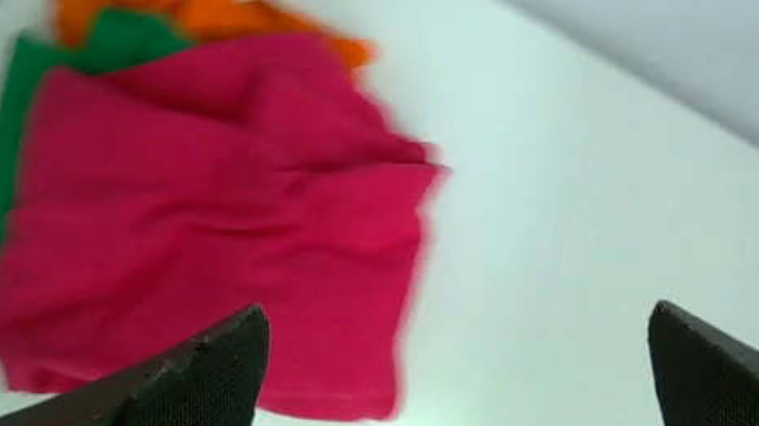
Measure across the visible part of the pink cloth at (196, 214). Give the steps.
True size ≈ 22.4 cm
Endpoints: (16, 198), (421, 236)
Apparent size = √((421 − 16)² + (236 − 198)²) = 407 px
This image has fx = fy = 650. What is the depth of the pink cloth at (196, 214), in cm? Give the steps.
Distance = focal length × true size ÷ apparent size = 650 × 22.4 ÷ 407 = 35.8 cm
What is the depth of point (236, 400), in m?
0.130
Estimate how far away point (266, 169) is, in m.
0.369
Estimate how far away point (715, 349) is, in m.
0.113
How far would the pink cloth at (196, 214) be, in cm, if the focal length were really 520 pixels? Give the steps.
Distance = focal length × true size ÷ apparent size = 520 × 22.4 ÷ 407 = 28.6 cm
